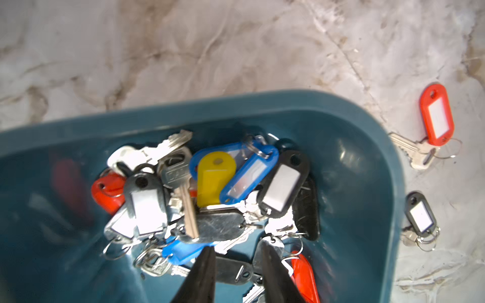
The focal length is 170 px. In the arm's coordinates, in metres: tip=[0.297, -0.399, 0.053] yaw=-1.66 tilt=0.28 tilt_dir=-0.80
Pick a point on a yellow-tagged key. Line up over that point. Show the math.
Yellow-tagged key: pixel (216, 167)
Where the gripper would land: (233, 224)
Error right in the image ≈ -0.011 m
Error up in the image ≈ 0.043 m
Image right, in the arm's axes = (cos(yaw), sin(yaw)) = (cos(-1.66), sin(-1.66)) = (-0.089, -0.996)
Image up, in the arm's axes = (-sin(yaw), cos(yaw)) = (0.996, -0.089)
Move = error right × image right + error up × image up = -0.011 × (-0.089, -0.996) + 0.043 × (0.996, -0.089) = (0.044, 0.007) m
Target = tip + move = (0.297, -0.399) + (0.044, 0.007) = (0.341, -0.392) m
Length of the move = √(0.044² + 0.007²) = 0.045 m
Already lined up (within 0.02 m)? 0.045 ≥ 0.02, so no
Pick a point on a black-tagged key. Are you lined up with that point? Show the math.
Black-tagged key: pixel (287, 177)
Where the gripper would land: (233, 224)
Error right in the image ≈ 0.036 m
Error up in the image ≈ 0.031 m
Image right, in the arm's axes = (cos(yaw), sin(yaw)) = (cos(-1.66), sin(-1.66)) = (-0.089, -0.996)
Image up, in the arm's axes = (-sin(yaw), cos(yaw)) = (0.996, -0.089)
Move = error right × image right + error up × image up = 0.036 × (-0.089, -0.996) + 0.031 × (0.996, -0.089) = (0.028, -0.039) m
Target = tip + move = (0.297, -0.399) + (0.028, -0.039) = (0.325, -0.438) m
Length of the move = √(0.028² + (-0.039)²) = 0.048 m
Lined up (within 0.02 m)? 0.048 ≥ 0.02, so no
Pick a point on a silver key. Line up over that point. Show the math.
Silver key: pixel (421, 152)
Where the gripper would land: (233, 224)
Error right in the image ≈ 0.162 m
Error up in the image ≈ 0.040 m
Image right, in the arm's axes = (cos(yaw), sin(yaw)) = (cos(-1.66), sin(-1.66)) = (-0.089, -0.996)
Image up, in the arm's axes = (-sin(yaw), cos(yaw)) = (0.996, -0.089)
Move = error right × image right + error up × image up = 0.162 × (-0.089, -0.996) + 0.040 × (0.996, -0.089) = (0.025, -0.165) m
Target = tip + move = (0.297, -0.399) + (0.025, -0.165) = (0.322, -0.564) m
Length of the move = √(0.025² + (-0.165)²) = 0.167 m
Already lined up (within 0.02 m)? 0.167 ≥ 0.02, so no
